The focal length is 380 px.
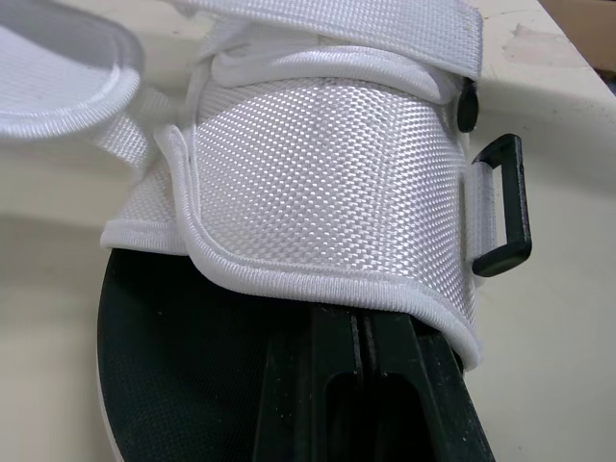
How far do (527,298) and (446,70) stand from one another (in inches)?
3.23

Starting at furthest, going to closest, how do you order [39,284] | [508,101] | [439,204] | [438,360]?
[508,101] → [39,284] → [439,204] → [438,360]

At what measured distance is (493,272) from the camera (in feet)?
0.28

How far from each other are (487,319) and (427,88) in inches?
2.97

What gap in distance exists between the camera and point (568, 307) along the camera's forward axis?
0.13m

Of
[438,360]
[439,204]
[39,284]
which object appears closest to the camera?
[438,360]

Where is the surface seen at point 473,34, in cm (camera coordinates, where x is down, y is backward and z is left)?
(-5.2, -9.9, -4.4)

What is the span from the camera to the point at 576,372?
11.2 centimetres

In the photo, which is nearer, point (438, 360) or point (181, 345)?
point (438, 360)

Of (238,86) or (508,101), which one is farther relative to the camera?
(508,101)

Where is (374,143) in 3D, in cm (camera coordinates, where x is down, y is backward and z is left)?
(-1.9, -8.2, -1.4)

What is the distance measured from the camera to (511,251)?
8.2 centimetres

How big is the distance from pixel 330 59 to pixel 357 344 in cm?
6.3

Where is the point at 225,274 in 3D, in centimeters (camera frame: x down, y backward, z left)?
(0.8, -7.3, 1.6)

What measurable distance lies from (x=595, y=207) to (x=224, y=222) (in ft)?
0.54

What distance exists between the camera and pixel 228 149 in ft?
0.29

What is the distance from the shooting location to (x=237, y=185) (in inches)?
3.24

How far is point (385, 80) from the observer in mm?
89

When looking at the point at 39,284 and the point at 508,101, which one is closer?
the point at 39,284

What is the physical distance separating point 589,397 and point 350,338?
9.2 cm

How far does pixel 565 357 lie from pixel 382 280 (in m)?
0.09

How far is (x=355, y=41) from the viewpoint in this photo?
0.09 m

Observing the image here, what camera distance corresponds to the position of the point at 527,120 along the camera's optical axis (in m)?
0.20
